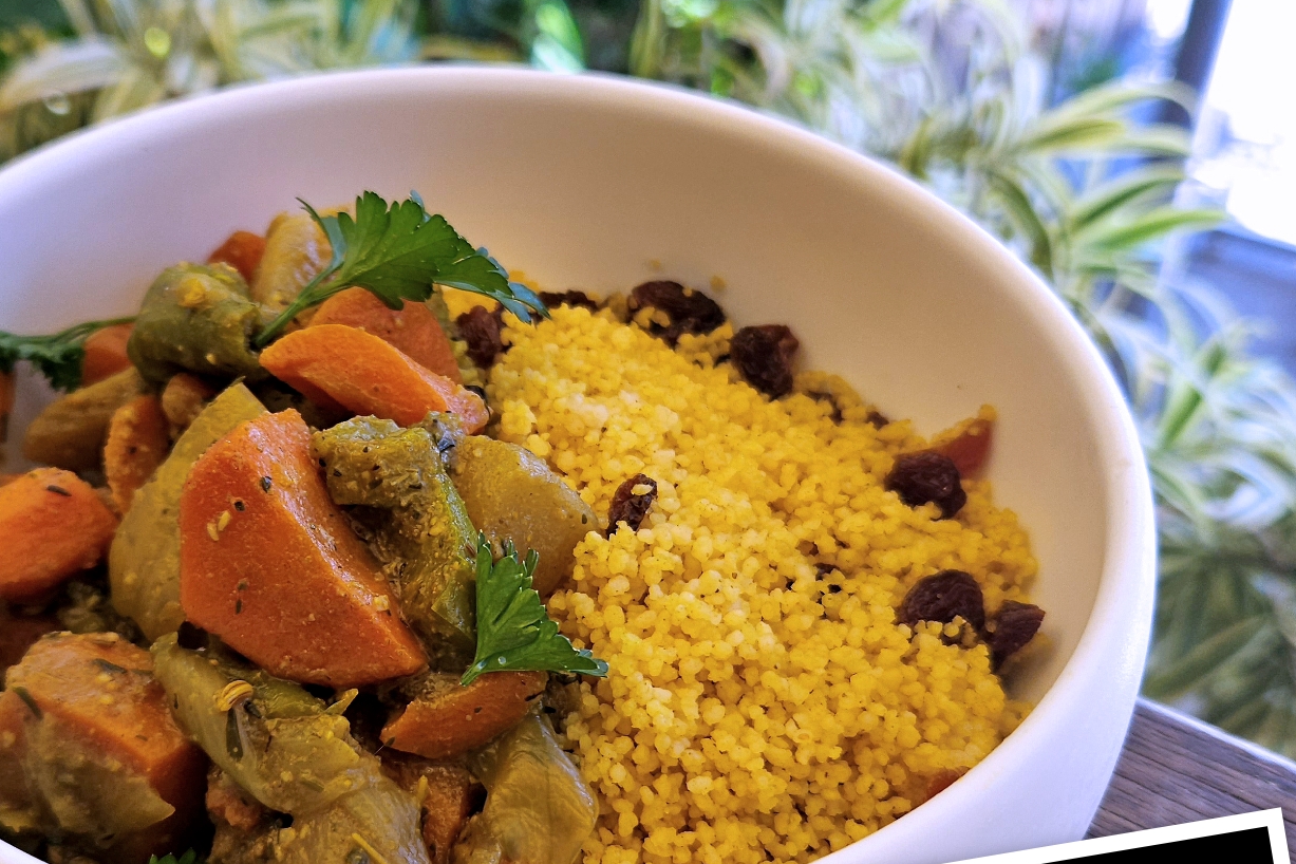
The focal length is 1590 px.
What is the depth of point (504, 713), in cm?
19.5
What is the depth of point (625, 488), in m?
0.22
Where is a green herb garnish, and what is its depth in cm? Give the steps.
Pixel: (399, 262)
Endpoints: (330, 258), (536, 294)
Size in the image = √((536 - 330)² + (294 - 258)²) = 209 px
Actual size ≈ 3.0 cm
Distance = focal length × actual size / size in the image = 1590 × 3.0 / 209 = 22.8 cm
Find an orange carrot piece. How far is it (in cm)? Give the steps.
Pixel: (286, 563)
Endpoints: (210, 448), (361, 683)
Size in the image = √((361 - 210)² + (683 - 448)²) = 279 px
Actual size ≈ 3.5 cm
Distance = focal length × actual size / size in the image = 1590 × 3.5 / 279 = 19.9 cm
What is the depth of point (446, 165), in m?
0.28
